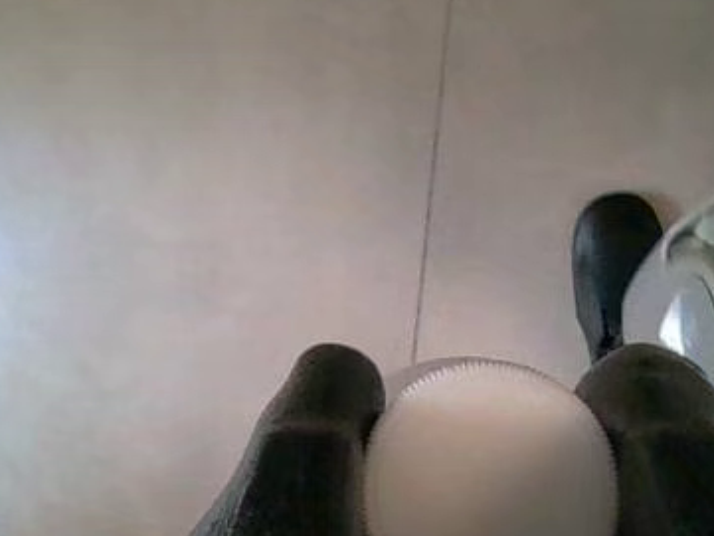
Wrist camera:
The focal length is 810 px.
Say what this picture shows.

A gripper's dark fingers are on either side of a pale round object with a ridged edge, in front of a plain pale surface.

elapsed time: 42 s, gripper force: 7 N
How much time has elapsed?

The elapsed time is 42 seconds.

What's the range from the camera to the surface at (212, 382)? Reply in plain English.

Measured from the camera, the surface at (212, 382) is 0.701 meters away.

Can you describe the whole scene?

Two dark gripper fingers reach in from the bottom of the view, with a pale round object with a ridged rim between them. Behind them is a plain, pale surface crossed by a thin dark line. On the right there is a black rounded object next to part of something clear and shiny.

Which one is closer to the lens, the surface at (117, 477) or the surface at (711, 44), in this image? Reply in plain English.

In the depth comparison of the surface at (117, 477) and the surface at (711, 44), the closer one is the surface at (711, 44).

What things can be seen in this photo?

There are two dark gripper fingers, a pale round lid-like object with a ridged edge, a black rounded object, part of a clear shiny item, and a plain pale surface with a thin dark line.

